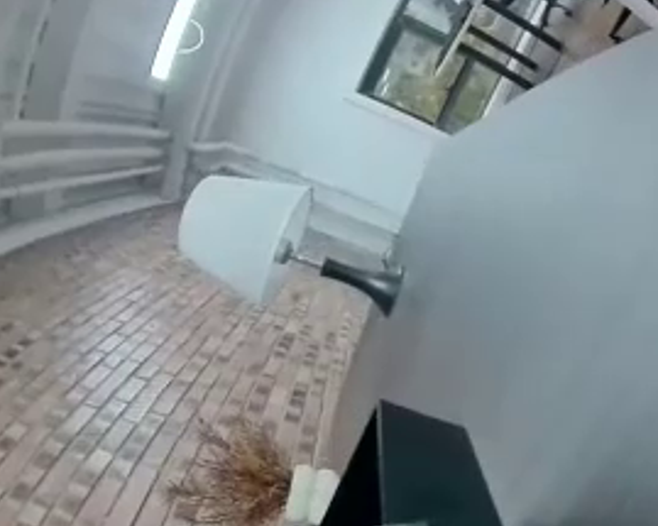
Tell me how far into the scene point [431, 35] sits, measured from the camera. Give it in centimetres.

It's about 347.9 centimetres away.

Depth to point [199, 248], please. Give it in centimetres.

The camera is 64.4 centimetres from point [199, 248].

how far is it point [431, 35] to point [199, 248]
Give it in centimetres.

Approximately 378.5 centimetres.

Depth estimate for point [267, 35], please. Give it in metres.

3.489 metres, roughly.

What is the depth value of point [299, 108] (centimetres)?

It's 359.7 centimetres away.

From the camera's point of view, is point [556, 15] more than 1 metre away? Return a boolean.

True

